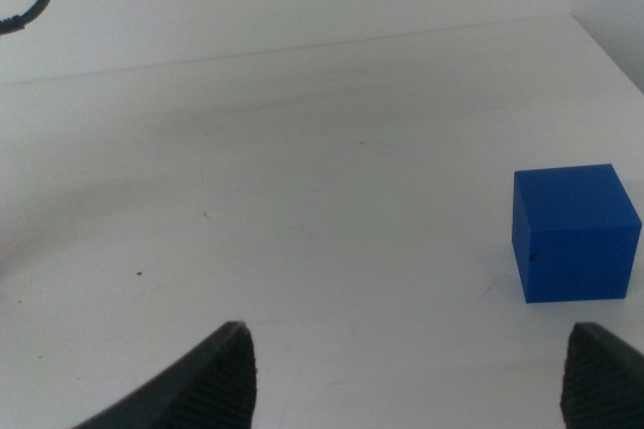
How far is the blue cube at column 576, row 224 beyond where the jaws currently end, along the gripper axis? I'd say 5.4 inches.
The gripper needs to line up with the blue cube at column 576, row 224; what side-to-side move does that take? Approximately 3.3 inches right.
